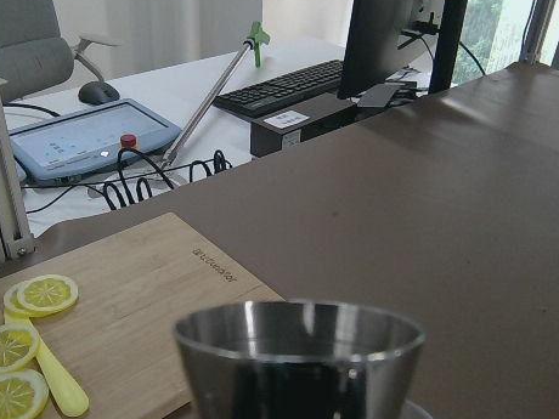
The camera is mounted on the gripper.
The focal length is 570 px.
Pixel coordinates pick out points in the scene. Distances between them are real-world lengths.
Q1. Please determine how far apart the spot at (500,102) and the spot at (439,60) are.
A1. around 0.146 metres

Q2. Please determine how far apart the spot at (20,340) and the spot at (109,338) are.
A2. around 0.078 metres

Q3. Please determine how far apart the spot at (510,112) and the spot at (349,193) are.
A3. around 0.462 metres

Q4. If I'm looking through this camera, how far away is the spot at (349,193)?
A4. around 0.786 metres

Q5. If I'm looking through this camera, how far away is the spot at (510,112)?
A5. around 1.072 metres

